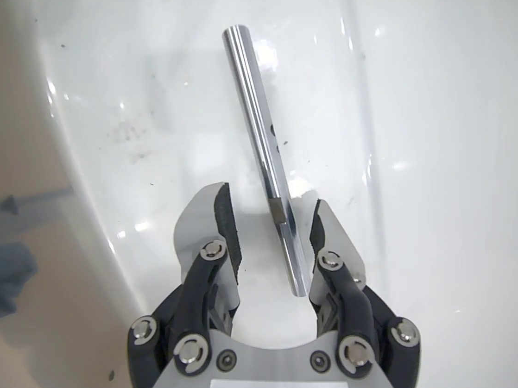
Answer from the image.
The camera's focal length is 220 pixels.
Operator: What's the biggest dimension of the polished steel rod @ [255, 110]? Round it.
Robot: ~15cm
